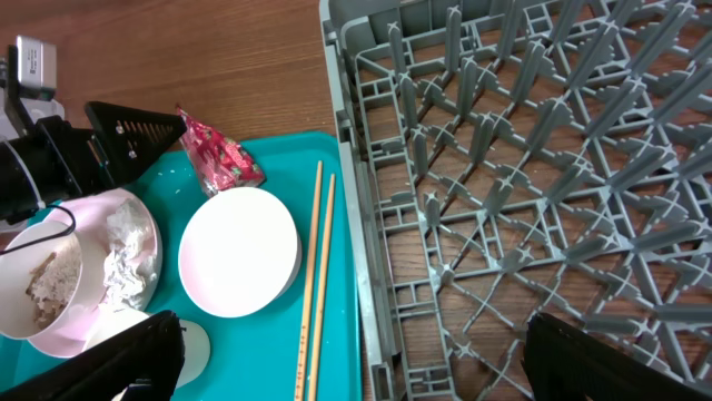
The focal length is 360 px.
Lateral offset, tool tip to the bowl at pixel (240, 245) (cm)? Left: 11.7 cm
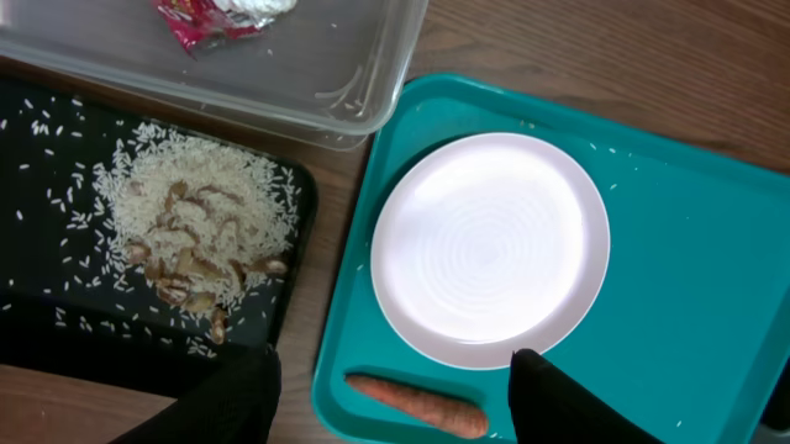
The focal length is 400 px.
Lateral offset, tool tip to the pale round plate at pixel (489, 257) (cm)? Right: 7.4 cm
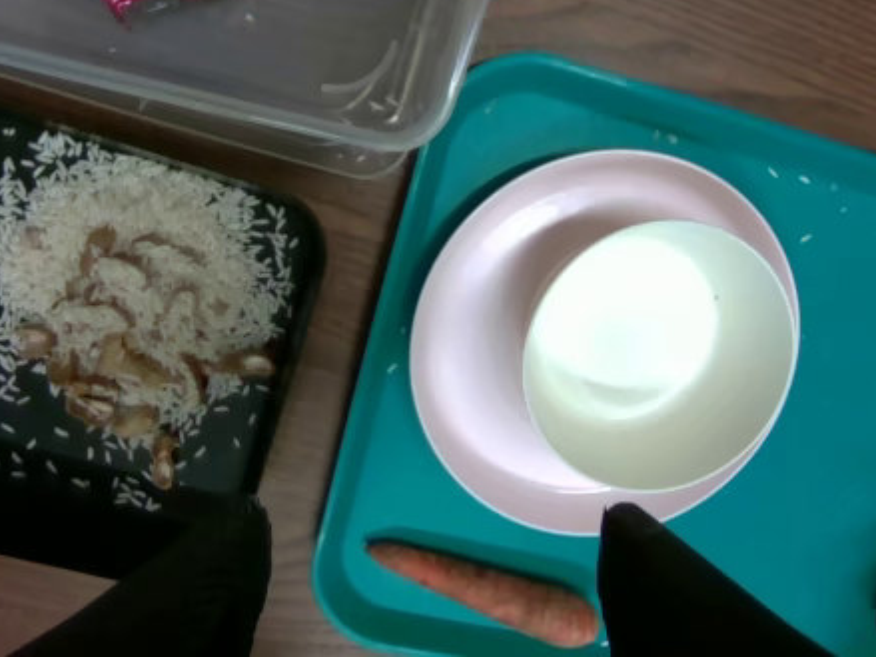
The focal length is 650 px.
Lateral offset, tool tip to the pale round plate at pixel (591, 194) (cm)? Right: 7.0 cm
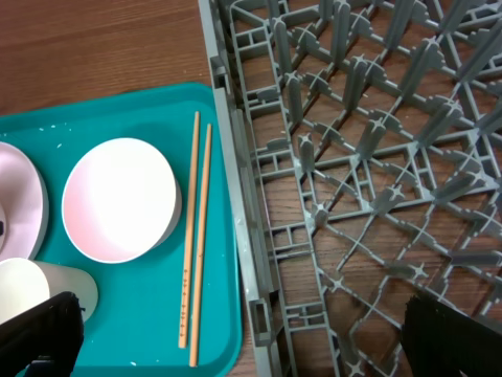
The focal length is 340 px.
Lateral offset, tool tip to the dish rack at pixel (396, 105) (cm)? Right: 14.5 cm
